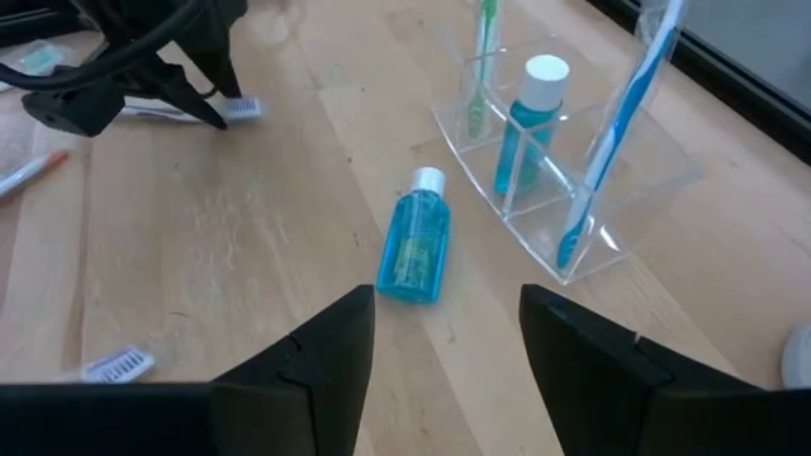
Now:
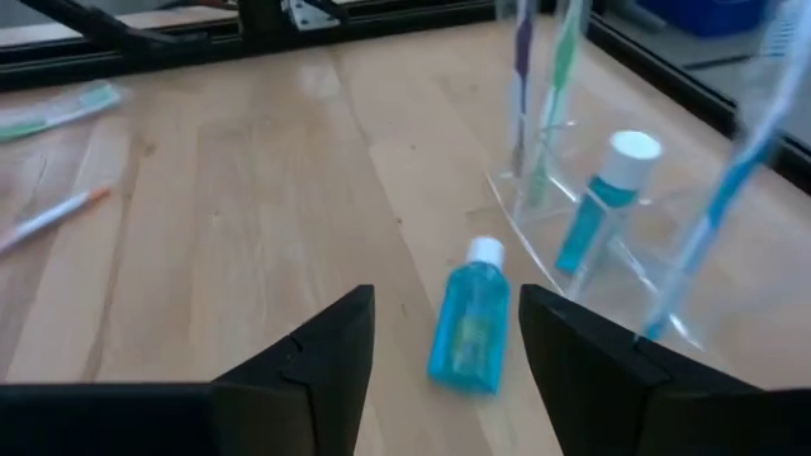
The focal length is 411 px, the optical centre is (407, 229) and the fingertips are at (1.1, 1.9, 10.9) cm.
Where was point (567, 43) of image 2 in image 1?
out of view
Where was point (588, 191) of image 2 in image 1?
[509, 116]
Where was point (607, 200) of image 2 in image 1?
[525, 122]
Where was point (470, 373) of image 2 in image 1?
[413, 285]
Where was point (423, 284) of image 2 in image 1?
[373, 213]
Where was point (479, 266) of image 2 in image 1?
[421, 194]
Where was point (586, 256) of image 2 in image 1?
[511, 175]
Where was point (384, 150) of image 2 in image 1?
[334, 92]
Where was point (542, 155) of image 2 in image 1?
[479, 84]
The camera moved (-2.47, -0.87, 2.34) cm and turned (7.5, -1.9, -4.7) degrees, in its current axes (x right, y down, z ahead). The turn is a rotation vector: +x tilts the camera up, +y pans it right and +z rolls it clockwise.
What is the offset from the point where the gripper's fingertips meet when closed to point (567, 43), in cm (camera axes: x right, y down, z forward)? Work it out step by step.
Same point in image 1: out of view, so can't triangulate
Estimated depth ≈ 25.9 cm
Right of the camera ≈ 10.2 cm
Down from the camera ≈ -11.9 cm
Offset = (right, down, depth) - fingertips = (10.2, -11.9, 25.9) - (1.1, 1.9, 10.9) = (9.1, -13.8, 15.0) cm
Between the fingers? no
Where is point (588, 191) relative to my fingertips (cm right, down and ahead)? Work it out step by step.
Same point in image 1: (509, 116)
Lens distortion: small
Corrected for the turn = (509, 116) rotated by (-7.5, 1.9, 4.7) degrees = (527, 180)
Parallax in x = 527 - 588 = -61 px
Pixels from centre = 527 - 407 = 120 px
Depth = (focal length * move right - pixels from centre * move ahead) / parallax = (411 * (-2.47) - 120 * 2.34) / (-61) = (-1015.17 - 280.8) / (-61) = -1295.97 / (-61) = 21.2 cm
Right of the camera = (x - centre x) * depth / focal length = (588 - 407) * 21.2 / 411 = 9.3 cm
Down from the camera = (y - centre y) * depth / focal length = (191 - 229) * 21.2 / 411 = -2.0 cm
Offset = (right, down, depth) - fingertips = (9.3, -2.0, 21.2) - (1.1, 1.9, 10.9) = (8.2, -3.9, 10.3) cm
Between the fingers? no
